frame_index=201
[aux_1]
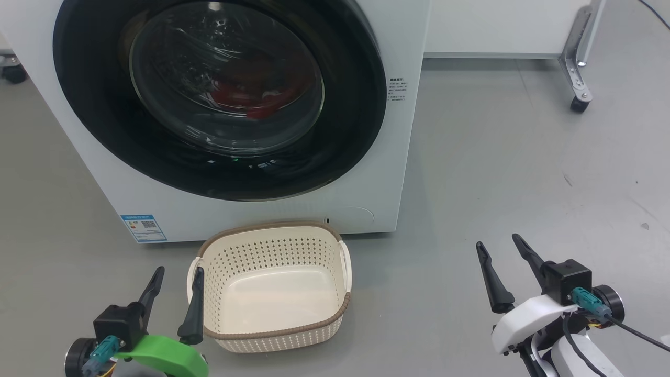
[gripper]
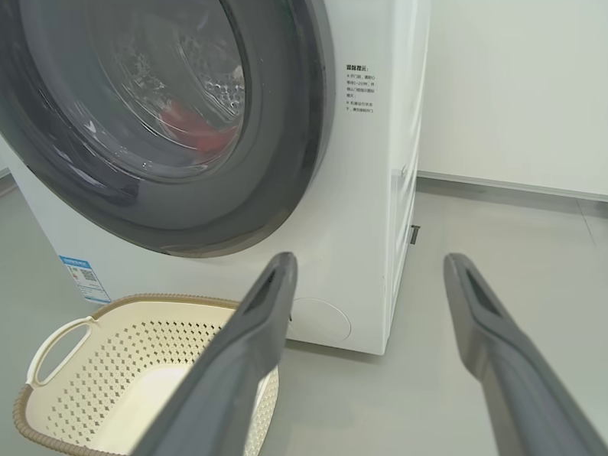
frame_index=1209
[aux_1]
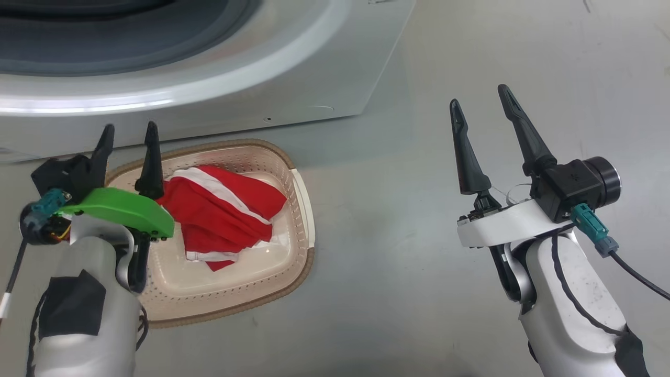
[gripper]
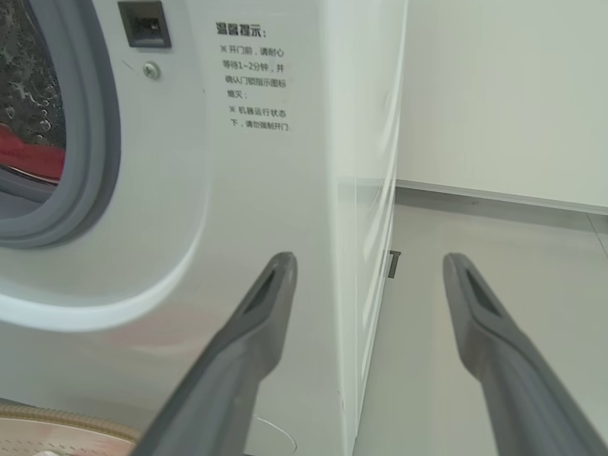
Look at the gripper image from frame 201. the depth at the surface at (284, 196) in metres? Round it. 0.40 m
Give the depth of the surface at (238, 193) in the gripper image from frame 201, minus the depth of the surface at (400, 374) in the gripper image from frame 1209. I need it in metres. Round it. -0.09 m
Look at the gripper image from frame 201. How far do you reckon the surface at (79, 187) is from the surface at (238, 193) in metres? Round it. 0.22 m
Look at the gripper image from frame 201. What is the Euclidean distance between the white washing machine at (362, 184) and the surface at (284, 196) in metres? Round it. 0.09 m
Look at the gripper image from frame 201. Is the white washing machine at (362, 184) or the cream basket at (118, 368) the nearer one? the white washing machine
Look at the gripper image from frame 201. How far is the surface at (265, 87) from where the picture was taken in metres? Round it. 0.36 m
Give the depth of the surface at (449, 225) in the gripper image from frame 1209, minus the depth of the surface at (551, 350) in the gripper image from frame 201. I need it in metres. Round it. 0.21 m
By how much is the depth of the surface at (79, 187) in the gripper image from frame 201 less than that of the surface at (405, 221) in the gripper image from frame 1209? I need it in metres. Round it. 0.31 m
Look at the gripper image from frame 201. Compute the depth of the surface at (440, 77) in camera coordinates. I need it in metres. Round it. 0.83 m
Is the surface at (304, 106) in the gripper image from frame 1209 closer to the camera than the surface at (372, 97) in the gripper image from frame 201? yes
